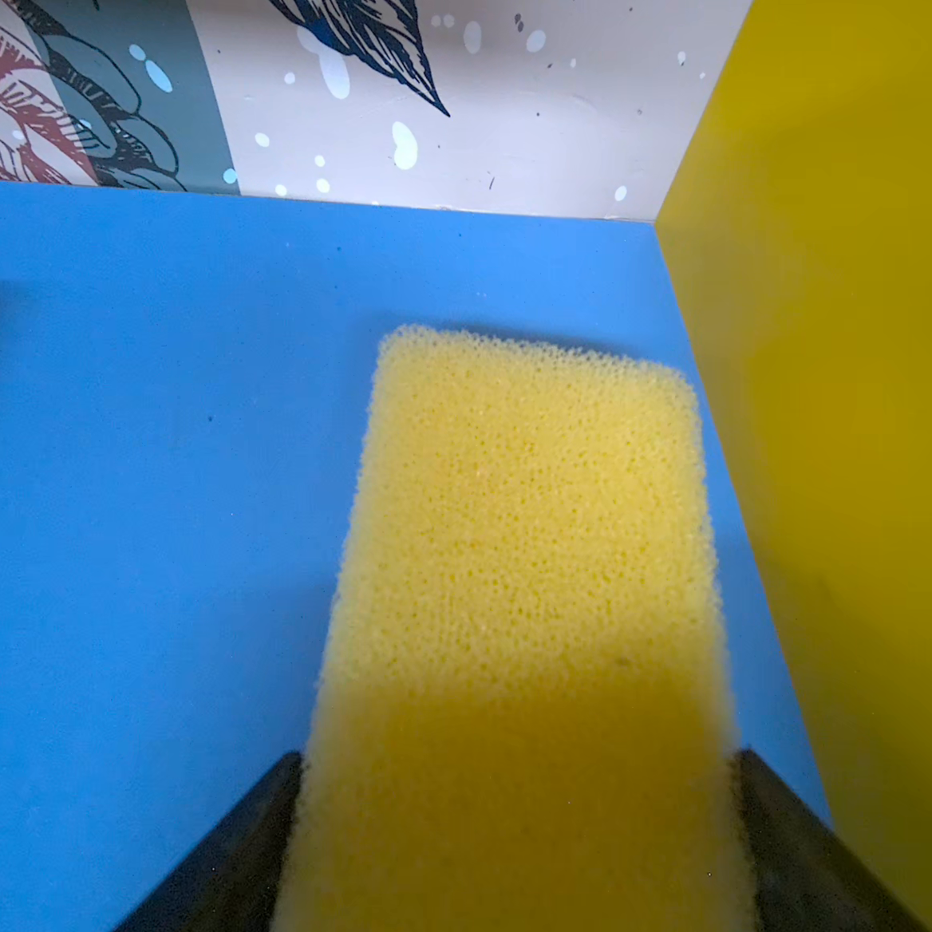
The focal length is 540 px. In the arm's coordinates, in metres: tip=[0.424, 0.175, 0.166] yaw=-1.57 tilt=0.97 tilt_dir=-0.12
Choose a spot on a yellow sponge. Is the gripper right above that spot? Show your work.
Yellow sponge: pixel (575, 676)
Going straight down, the gripper lands at: (516, 777)
Gap right in the picture ≈ 0.008 m
Gap up in the picture ≈ 0.014 m
Picture right, in the arm's axes = (cos(yaw), sin(yaw)) = (cos(-1.57), sin(-1.57)) = (0.001, -1.000)
Picture up, in the arm's axes = (-sin(yaw), cos(yaw)) = (1.000, 0.001)
Move = gap right × picture right + gap up × picture up = 0.008 × (0.001, -1.000) + 0.014 × (1.000, 0.001) = (0.014, -0.008) m
Target = tip + move = (0.424, 0.175) + (0.014, -0.008) = (0.438, 0.167) m
Distance to move = √(0.014² + (-0.008)²) = 0.016 m
Lined up (within 0.02 m)? 0.016 < 0.02, so yes
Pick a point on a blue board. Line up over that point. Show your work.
Blue board: pixel (65, 683)
Going straight down, the gripper lands at: (516, 777)
Gap right in the picture ≈ -0.083 m
Gap up in the picture ≈ 0.015 m
Picture right, in the arm's axes = (cos(yaw), sin(yaw)) = (cos(-1.57), sin(-1.57)) = (0.001, -1.000)
Picture up, in the arm's axes = (-sin(yaw), cos(yaw)) = (1.000, 0.001)
Move = gap right × picture right + gap up × picture up = -0.083 × (0.001, -1.000) + 0.015 × (1.000, 0.001) = (0.015, 0.083) m
Target = tip + move = (0.424, 0.175) + (0.015, 0.083) = (0.439, 0.258) m
Distance to move = √(0.015² + 0.083²) = 0.084 m
Lined up before the move (within 0.02 m)? 0.084 ≥ 0.02, so no
